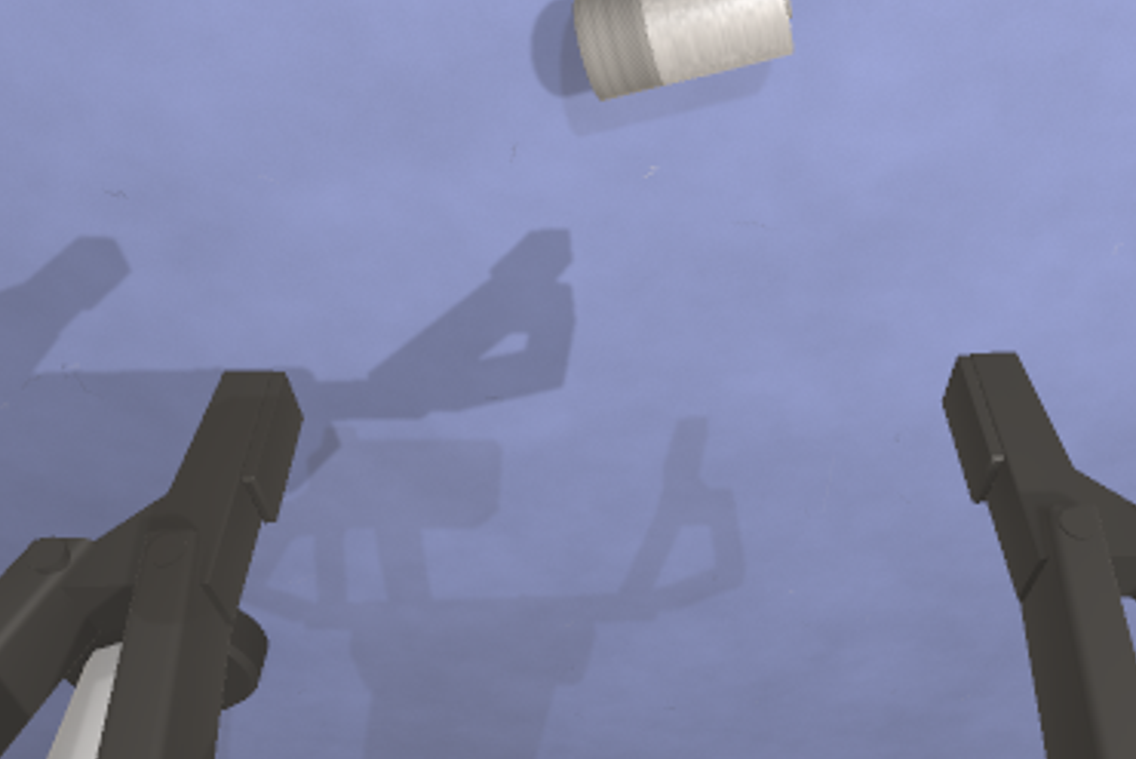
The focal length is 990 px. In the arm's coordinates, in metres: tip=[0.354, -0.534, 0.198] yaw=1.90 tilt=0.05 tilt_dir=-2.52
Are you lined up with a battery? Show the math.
Battery: at (683, 23)
Spot straight below the gripper: (623, 41)
Error right in the image: about 0.014 m
Error up in the image: about 0.004 m
Image right, in the arm's axes = (cos(yaw), sin(yaw)) = (cos(1.90), sin(1.90)) = (-0.323, 0.946)
Image up, in the arm's axes = (-sin(yaw), cos(yaw)) = (-0.946, -0.323)
Move = error right * image right + error up * image up = 0.014 * (-0.323, 0.946) + 0.004 * (-0.946, -0.323) = (-0.008, 0.012) m
Target = tip + move = (0.354, -0.534) + (-0.008, 0.012) = (0.346, -0.522) m
Distance to move = sqrt((-0.008)^2 + 0.012^2) = 0.014 m
Lined up (within 0.02 m)? 0.014 < 0.02, so yes
